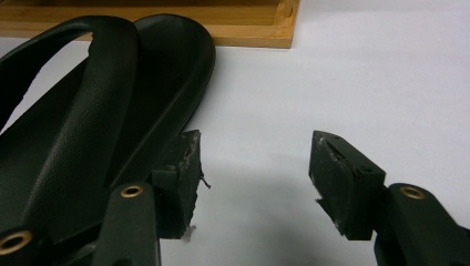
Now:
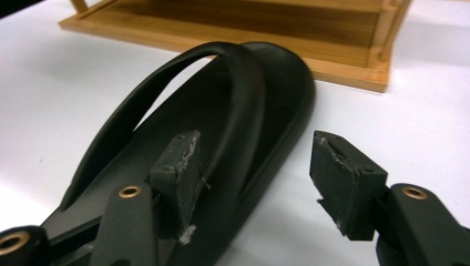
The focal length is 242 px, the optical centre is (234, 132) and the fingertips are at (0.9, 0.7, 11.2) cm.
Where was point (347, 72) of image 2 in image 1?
[251, 33]
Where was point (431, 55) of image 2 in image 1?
[337, 4]
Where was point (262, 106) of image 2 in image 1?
[132, 81]
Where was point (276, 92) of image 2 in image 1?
[173, 65]
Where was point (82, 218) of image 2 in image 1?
out of view
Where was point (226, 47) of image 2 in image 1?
[94, 19]
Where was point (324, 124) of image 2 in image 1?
[227, 90]
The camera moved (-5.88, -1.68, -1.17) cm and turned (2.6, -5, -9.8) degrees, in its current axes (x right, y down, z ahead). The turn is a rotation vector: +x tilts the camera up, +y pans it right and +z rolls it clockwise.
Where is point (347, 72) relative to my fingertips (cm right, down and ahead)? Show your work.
Match in image 1: (251, 33)
Lens distortion: small
Corrected for the turn = (251, 33) rotated by (-2.6, 5, 9.8) degrees = (288, 50)
Parallax in x = 288 - 347 = -59 px
Pixels from centre = 288 - 234 = 54 px
Depth = (focal length · move right - pixels from centre · move ahead) / parallax = (242 · (-5.88) - 54 · (-1.17)) / (-59) = (-1422.96 - (-63.18)) / (-59) = -1359.78 / (-59) = 23.0 cm
Right of the camera = (x - centre x) · depth / focal length = (347 - 234) · 23.0 / 242 = 10.7 cm
Down from the camera = (y - centre y) · depth / focal length = (72 - 132) · 23.0 / 242 = -5.7 cm
From the fingertips = (right, down, depth) - fingertips = (10.7, -5.7, 23.0) - (0.9, 0.7, 11.2) = (9.8, -6.4, 11.8) cm
Between the fingers? no
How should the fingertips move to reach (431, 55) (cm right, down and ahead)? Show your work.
Match in image 1: (337, 4)
Lens distortion: small
Corrected for the turn = (337, 4) rotated by (-2.6, 5, 9.8) degrees = (381, 34)
Parallax in x = 381 - 431 = -50 px
Pixels from centre = 381 - 234 = 147 px
Depth = (focal length · move right - pixels from centre · move ahead) / parallax = (242 · (-5.88) - 147 · (-1.17)) / (-50) = (-1422.96 - (-171.99)) / (-50) = -1250.97 / (-50) = 25.0 cm
Right of the camera ≈ 20.6 cm
Down from the camera ≈ -8.0 cm
From the fingertips = (right, down, depth) - fingertips = (20.6, -8.0, 25.0) - (0.9, 0.7, 11.2) = (19.7, -8.7, 13.8) cm
Between the fingers? no
